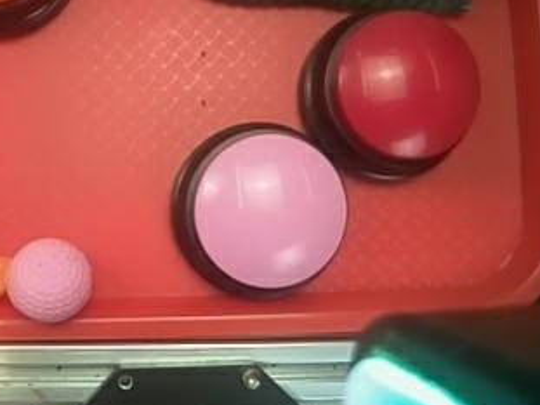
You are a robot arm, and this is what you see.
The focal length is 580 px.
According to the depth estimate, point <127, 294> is 28.1 cm from the camera.
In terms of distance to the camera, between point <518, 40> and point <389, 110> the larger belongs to point <518, 40>.
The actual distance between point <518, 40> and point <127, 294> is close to 25.0 cm.
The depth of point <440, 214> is 32.3 cm.
